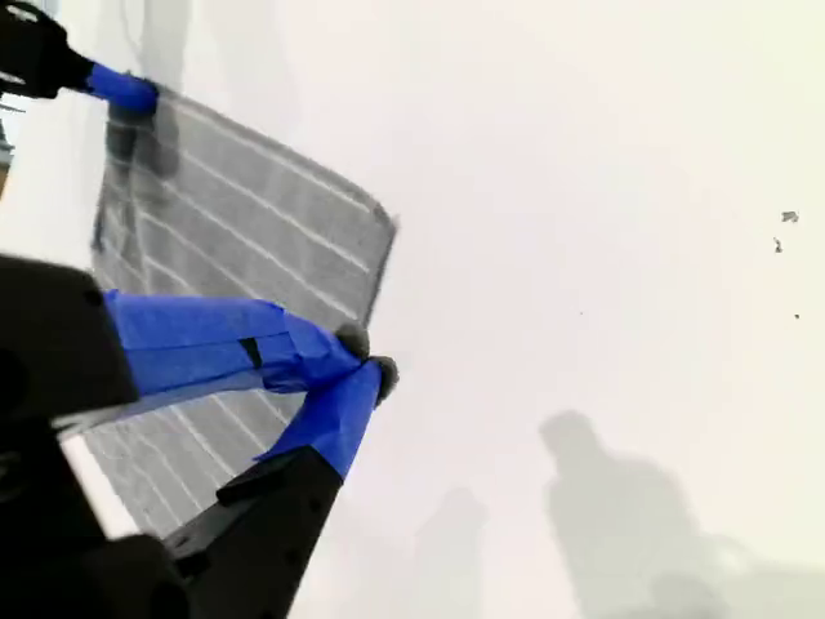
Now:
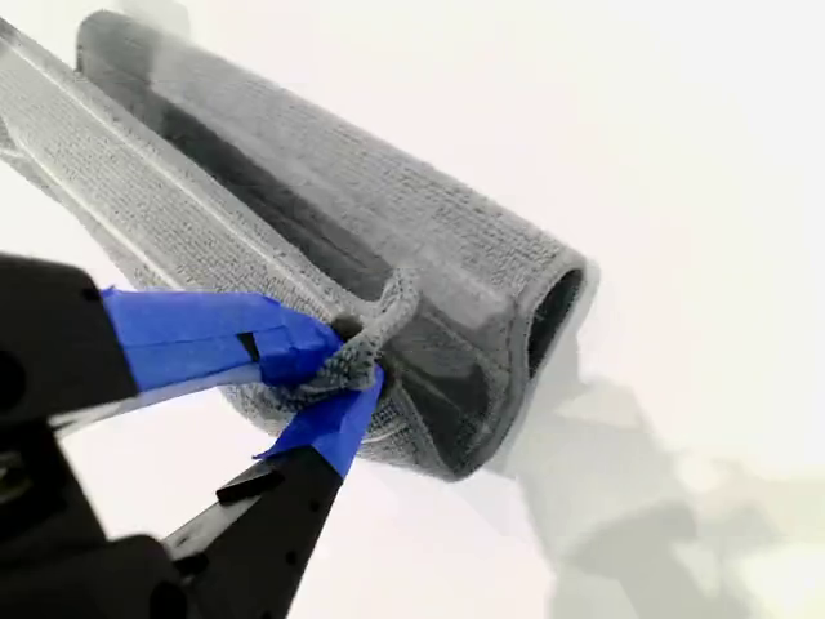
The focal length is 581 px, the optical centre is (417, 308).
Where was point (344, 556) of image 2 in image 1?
out of view
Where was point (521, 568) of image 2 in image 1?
out of view
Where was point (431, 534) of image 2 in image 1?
out of view
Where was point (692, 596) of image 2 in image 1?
out of view
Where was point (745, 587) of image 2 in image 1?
out of view
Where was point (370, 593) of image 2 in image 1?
out of view
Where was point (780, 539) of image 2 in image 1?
out of view
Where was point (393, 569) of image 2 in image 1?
out of view
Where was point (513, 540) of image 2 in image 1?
out of view
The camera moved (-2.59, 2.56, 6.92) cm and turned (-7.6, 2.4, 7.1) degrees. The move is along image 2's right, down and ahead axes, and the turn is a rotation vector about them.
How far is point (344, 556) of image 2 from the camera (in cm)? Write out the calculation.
Match in image 1: out of view, so can't triangulate
Depth ≈ 28.0 cm
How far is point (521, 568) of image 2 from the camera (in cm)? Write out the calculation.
Match in image 1: out of view, so can't triangulate
Depth ≈ 21.1 cm
